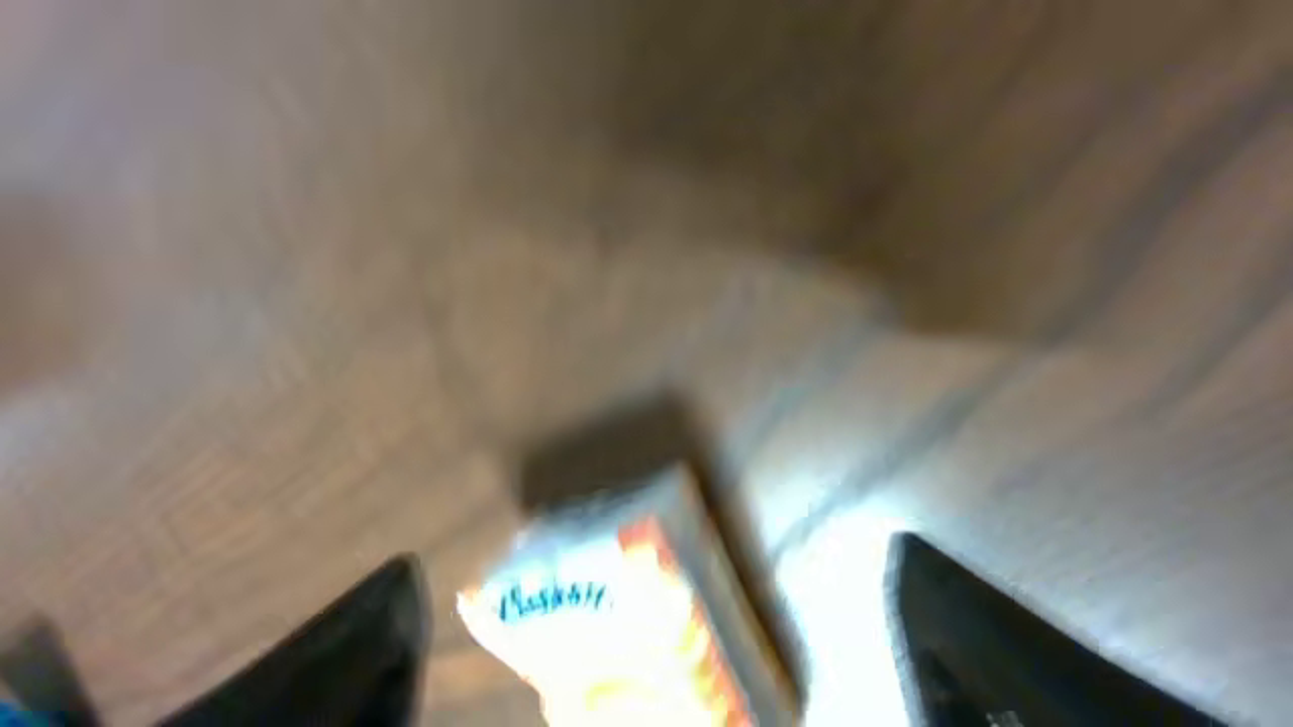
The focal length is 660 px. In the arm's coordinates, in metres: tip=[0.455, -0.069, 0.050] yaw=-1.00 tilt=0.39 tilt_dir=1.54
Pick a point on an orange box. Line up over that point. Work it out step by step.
Orange box: pixel (605, 627)
Spot straight below the gripper: (723, 462)
Gap right in the picture ≈ -0.016 m
Gap up in the picture ≈ -0.024 m
Picture right, in the arm's axes = (cos(yaw), sin(yaw)) = (cos(-1.00), sin(-1.00)) = (0.540, -0.841)
Picture up, in the arm's axes = (-sin(yaw), cos(yaw)) = (0.841, 0.540)
Move = gap right × picture right + gap up × picture up = -0.016 × (0.540, -0.841) + (-0.024) × (0.841, 0.540) = (-0.029, 0.000) m
Goal = tip + move = (0.455, -0.069) + (-0.029, 0.000) = (0.426, -0.069) m
Length of the move = √((-0.029)² + 0.000²) = 0.029 m
Lined up before the move (within 0.02 m)? 0.029 ≥ 0.02, so no
